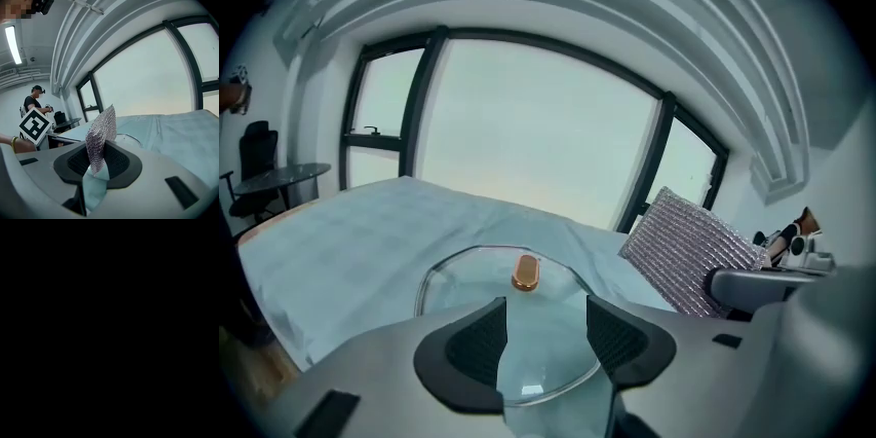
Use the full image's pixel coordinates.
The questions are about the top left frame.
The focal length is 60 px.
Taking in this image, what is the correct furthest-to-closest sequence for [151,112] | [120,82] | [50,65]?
[50,65]
[120,82]
[151,112]

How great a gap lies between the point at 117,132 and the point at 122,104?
2.635ft

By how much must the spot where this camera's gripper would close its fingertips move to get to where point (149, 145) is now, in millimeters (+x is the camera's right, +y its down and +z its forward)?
(220, 116, 161)

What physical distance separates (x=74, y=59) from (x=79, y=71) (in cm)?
30.6

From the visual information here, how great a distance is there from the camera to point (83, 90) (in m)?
1.95

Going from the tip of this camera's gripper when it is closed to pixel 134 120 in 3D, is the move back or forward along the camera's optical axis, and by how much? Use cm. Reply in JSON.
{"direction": "forward", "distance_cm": 51.3}

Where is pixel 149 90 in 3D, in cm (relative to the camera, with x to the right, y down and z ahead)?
(57.3, -26.3, 85.0)

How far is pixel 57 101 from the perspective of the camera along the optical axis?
231.7 centimetres

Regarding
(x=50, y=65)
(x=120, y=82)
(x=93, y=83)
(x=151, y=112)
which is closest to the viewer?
(x=151, y=112)

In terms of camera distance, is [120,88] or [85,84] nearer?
[120,88]

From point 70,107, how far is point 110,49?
2239 millimetres

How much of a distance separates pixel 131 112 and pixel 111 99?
0.47 metres

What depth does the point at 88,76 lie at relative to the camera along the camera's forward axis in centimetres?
152.6

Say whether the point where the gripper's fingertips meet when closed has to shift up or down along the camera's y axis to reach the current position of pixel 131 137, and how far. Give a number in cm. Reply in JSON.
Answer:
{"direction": "down", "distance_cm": 11.7}

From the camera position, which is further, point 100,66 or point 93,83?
point 93,83

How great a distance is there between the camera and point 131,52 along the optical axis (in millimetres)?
801

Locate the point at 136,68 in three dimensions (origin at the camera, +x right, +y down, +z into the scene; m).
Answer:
(0.423, -0.599, 0.857)

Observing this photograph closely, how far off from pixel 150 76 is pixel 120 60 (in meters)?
0.57

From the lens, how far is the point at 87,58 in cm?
94.6

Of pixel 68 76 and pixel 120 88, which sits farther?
pixel 68 76

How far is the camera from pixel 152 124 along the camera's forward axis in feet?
1.45

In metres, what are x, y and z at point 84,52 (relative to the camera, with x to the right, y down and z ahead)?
(-0.445, -1.111, 0.931)

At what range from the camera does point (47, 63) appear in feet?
5.20

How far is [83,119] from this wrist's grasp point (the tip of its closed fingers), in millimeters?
2276

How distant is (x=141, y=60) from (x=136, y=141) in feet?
3.36

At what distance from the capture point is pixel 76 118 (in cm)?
195.4

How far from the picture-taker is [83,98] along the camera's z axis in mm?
2077
